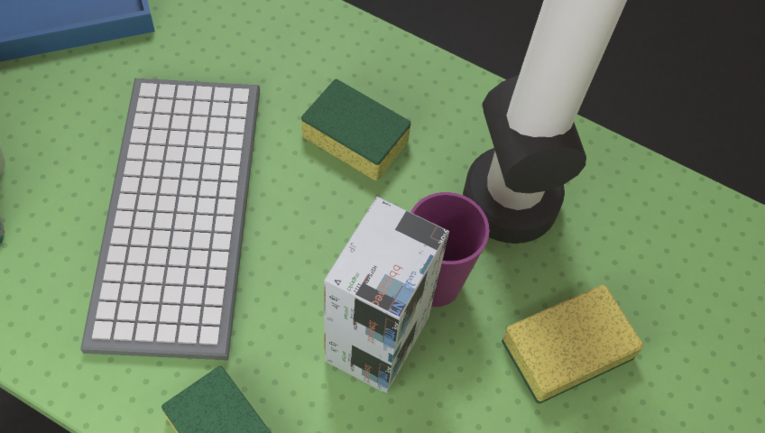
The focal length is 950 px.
[request] Check the photo: how much farther is point (426, 317) than the box seen at (382, 292)? Reply in plain English.
[reply] 6.1 inches behind.
[request] How far away does the sponge seen at (355, 129) sit from the point where this was shot? Reply in plain English.
[reply] 37.0 inches from the camera.
[request] does point (245, 425) exceed 20 inches in distance from the camera
[reply] yes
[request] What is the distance between the camera and the keyboard seen at (175, 223)? Reply in plain English.
[reply] 35.4 inches or so.
